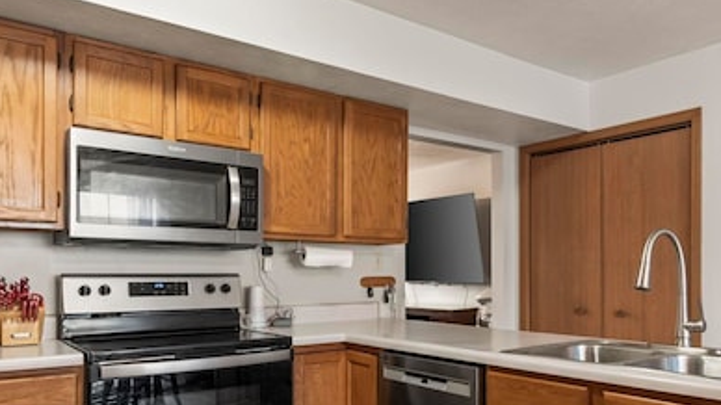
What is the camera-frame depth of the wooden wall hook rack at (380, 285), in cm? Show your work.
Edges: (359, 284), (396, 284)
Real size across the line of sight ≈ 22.2 cm
Size in the image = 396 - 359 = 37 px
Focal length ≈ 620 px
Distance from the camera = focal length · real size / size in the image = 620 · 22.2 / 37 = 372.0 cm
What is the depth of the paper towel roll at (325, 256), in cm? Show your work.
Edges: (298, 256), (353, 260)
Real size across the line of sight ≈ 29.7 cm
Size in the image = √((353 - 298)² + (260 - 256)²) = 55 px
Distance from the camera = focal length · real size / size in the image = 620 · 29.7 / 55 = 334.8 cm
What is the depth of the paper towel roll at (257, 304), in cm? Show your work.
Edges: (254, 284), (257, 328)
Real size across the line of sight ≈ 21.9 cm
Size in the image = √((257 - 254)² + (328 - 284)²) = 44 px
Distance from the camera = focal length · real size / size in the image = 620 · 21.9 / 44 = 308.6 cm
